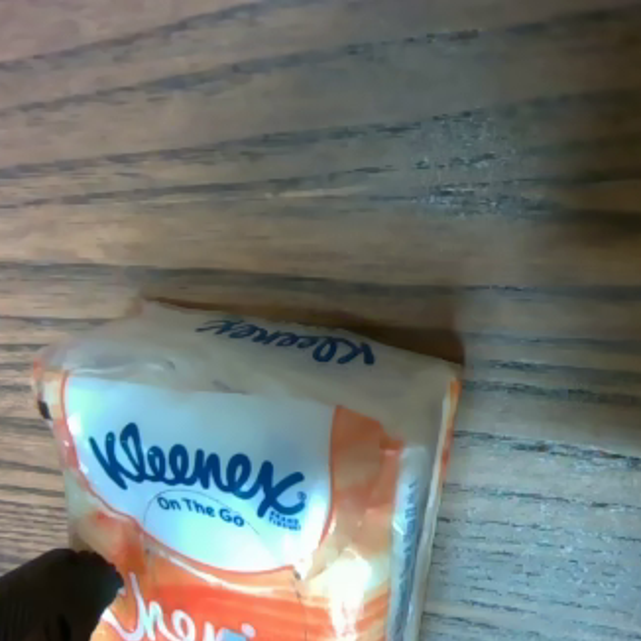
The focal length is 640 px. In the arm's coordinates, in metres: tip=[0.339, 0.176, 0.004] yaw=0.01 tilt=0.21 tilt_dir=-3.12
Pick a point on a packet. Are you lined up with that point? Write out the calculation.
Packet: pixel (250, 431)
Where the gripper would land: (404, 585)
Gap right in the picture ≈ -0.017 m
Gap up in the picture ≈ 0.031 m
Picture right, in the arm's axes = (cos(yaw), sin(yaw)) = (cos(0.01), sin(0.01)) = (1.000, 0.010)
Picture up, in the arm's axes = (-sin(yaw), cos(yaw)) = (-0.010, 1.000)
Move = gap right · picture right + gap up · picture up = -0.017 · (1.000, 0.010) + 0.031 · (-0.010, 1.000) = (-0.017, 0.031) m
New position = tip + move = (0.339, 0.176) + (-0.017, 0.031) = (0.322, 0.207) m
Distance to move = √((-0.017)² + 0.031²) = 0.035 m
Lined up (within 0.02 m)? 0.035 ≥ 0.02, so no
